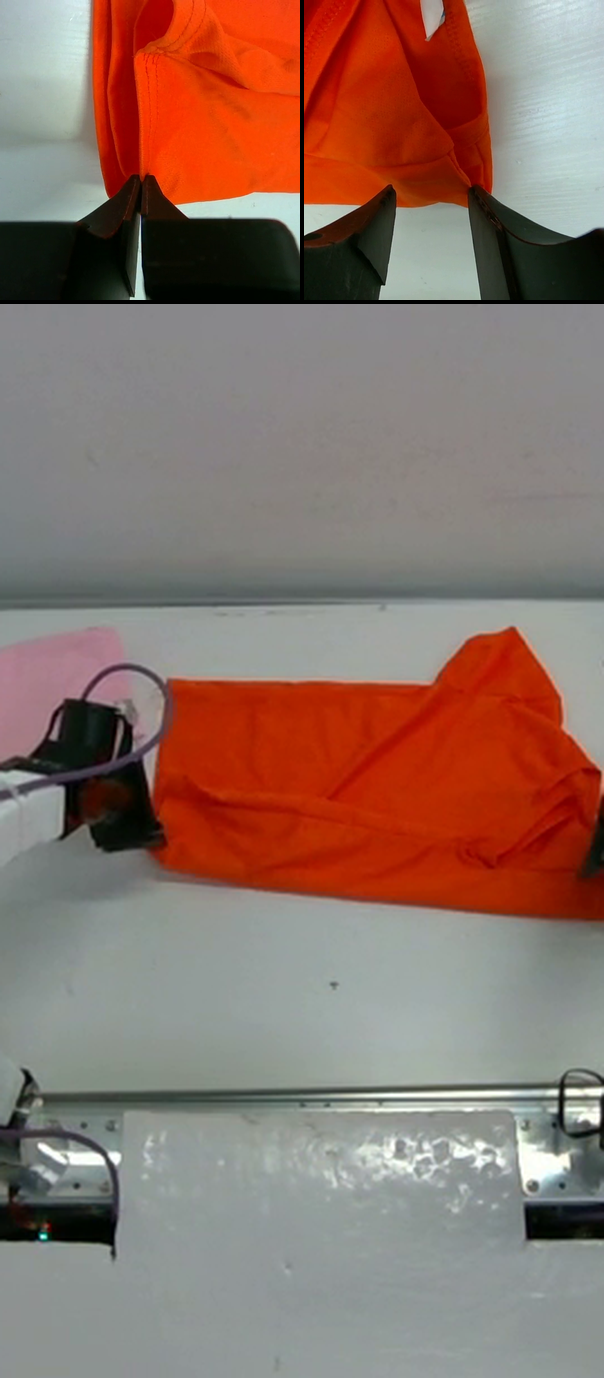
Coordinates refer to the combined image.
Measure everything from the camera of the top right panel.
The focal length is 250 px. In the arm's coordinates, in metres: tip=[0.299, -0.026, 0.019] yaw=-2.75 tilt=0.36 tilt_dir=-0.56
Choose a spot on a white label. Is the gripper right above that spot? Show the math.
White label: pixel (431, 19)
Going straight down, the gripper lands at: (433, 180)
Error right in the picture ≈ -0.003 m
Error up in the picture ≈ 0.090 m
Picture right, in the arm's axes = (cos(yaw), sin(yaw)) = (cos(-2.75), sin(-2.75)) = (-0.924, -0.382)
Picture up, in the arm's axes = (-sin(yaw), cos(yaw)) = (0.382, -0.924)
Move = error right × picture right + error up × picture up = -0.003 × (-0.924, -0.382) + 0.090 × (0.382, -0.924) = (0.037, -0.082) m
Target = tip + move = (0.299, -0.026) + (0.037, -0.082) = (0.336, -0.108) m
Length of the move = √(0.037² + (-0.082)²) = 0.090 m
Lined up (within 0.02 m)? 0.090 ≥ 0.02, so no
